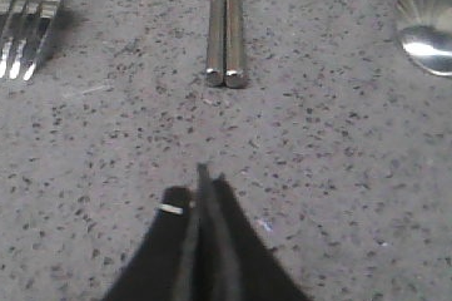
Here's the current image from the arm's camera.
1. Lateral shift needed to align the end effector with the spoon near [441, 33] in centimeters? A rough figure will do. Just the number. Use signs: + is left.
-10
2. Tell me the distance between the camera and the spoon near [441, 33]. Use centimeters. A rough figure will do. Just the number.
26
